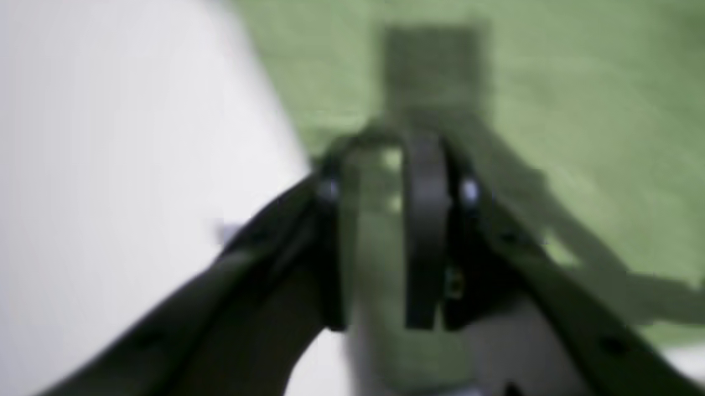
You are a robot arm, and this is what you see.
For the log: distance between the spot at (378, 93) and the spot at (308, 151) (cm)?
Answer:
About 3.4 cm
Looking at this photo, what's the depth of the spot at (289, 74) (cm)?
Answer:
About 16.5 cm
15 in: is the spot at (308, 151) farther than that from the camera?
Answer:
No
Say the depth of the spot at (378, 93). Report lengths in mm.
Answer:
About 154 mm
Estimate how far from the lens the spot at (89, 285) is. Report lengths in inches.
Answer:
About 8.9 in
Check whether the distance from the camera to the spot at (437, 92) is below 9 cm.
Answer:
No
